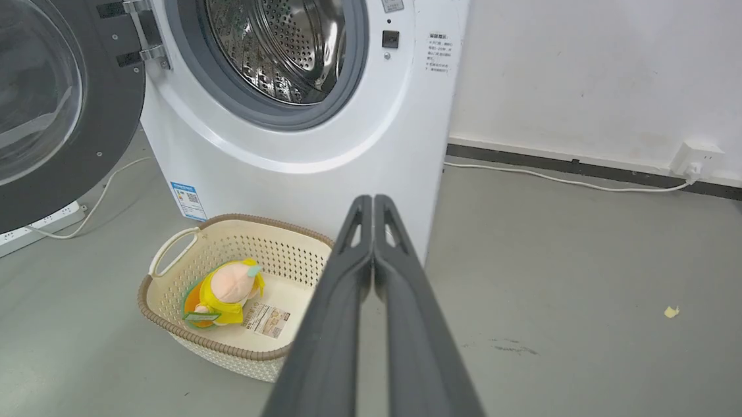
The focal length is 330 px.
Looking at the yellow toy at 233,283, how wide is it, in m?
Approx. 0.096 meters
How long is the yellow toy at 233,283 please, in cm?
Approx. 14.2 centimeters
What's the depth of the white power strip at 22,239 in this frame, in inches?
Approx. 30.2 inches
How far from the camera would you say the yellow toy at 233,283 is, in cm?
Approx. 52.8 centimeters
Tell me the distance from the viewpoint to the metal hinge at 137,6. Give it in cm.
Approx. 50.1 centimeters
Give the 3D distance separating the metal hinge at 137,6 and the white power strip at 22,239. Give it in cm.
Approx. 69.5 centimeters
